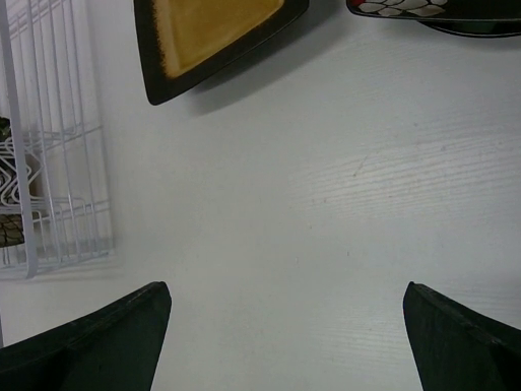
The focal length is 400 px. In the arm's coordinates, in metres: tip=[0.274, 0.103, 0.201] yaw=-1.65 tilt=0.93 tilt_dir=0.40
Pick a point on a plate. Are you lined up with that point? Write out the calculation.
Plate: at (191, 33)
Spot straight below the gripper: (420, 246)
Offset right in the image: about -0.216 m
Offset up in the image: about 0.206 m
Image right, in the arm's axes = (cos(yaw), sin(yaw)) = (cos(-1.65), sin(-1.65)) = (-0.079, -0.997)
Image up, in the arm's axes = (-sin(yaw), cos(yaw)) = (0.997, -0.079)
Move = offset right * image right + offset up * image up = -0.216 * (-0.079, -0.997) + 0.206 * (0.997, -0.079) = (0.222, 0.199) m
New position = tip + move = (0.274, 0.103) + (0.222, 0.199) = (0.496, 0.302) m
Length of the move = sqrt(0.222^2 + 0.199^2) = 0.298 m
Lined up (within 0.02 m)? 0.298 >= 0.02, so no
